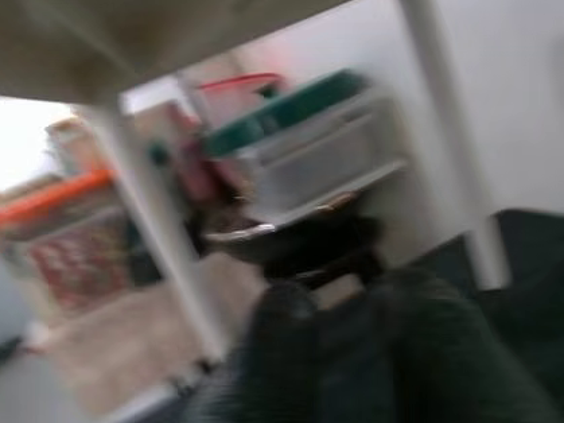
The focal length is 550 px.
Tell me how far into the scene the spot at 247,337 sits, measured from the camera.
About 0.079 meters from the camera.
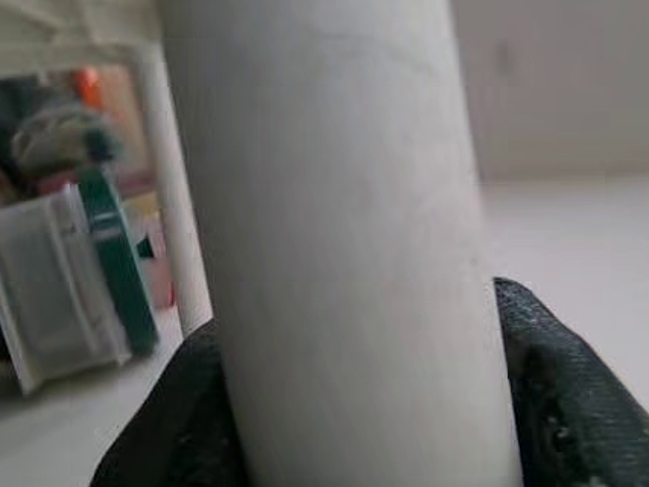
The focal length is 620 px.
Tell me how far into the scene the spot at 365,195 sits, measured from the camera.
About 0.058 meters from the camera.
